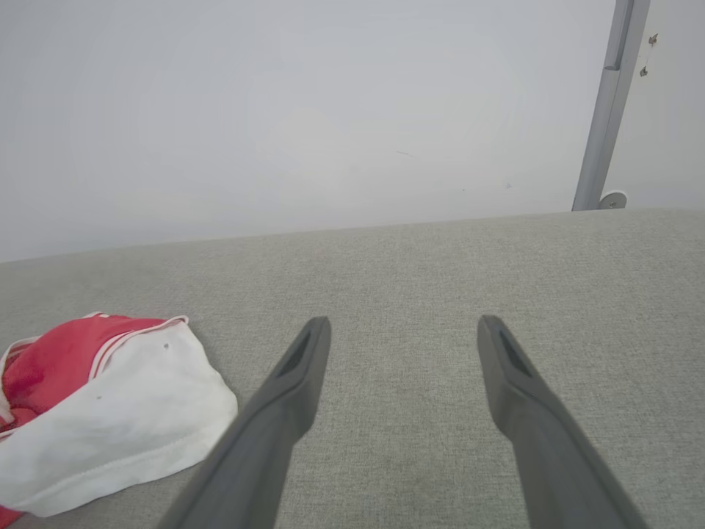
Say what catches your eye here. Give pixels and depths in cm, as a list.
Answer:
- garment (95, 397): 23.2 cm

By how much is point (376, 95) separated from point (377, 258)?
0.242 meters

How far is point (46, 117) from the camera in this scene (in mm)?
530

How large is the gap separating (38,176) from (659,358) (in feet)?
2.612

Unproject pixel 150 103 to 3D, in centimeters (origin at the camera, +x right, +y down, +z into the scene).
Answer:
(-26.5, -21.2, 50.5)

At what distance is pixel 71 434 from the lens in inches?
8.61

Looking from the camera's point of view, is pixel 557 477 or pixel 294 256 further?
pixel 294 256

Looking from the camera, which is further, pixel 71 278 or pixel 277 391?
pixel 71 278

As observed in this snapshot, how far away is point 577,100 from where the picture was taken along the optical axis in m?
0.442

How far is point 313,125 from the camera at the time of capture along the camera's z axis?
50.1cm

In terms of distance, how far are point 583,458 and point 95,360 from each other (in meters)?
0.293

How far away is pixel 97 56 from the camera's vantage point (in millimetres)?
474

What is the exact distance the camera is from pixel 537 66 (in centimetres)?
42.5

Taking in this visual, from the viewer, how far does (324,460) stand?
0.699ft

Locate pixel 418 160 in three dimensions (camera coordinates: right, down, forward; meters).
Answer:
(0.095, -0.149, 0.516)

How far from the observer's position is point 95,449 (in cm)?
22.4

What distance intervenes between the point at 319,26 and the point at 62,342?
0.404 meters

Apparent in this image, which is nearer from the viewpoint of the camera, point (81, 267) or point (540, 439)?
point (540, 439)
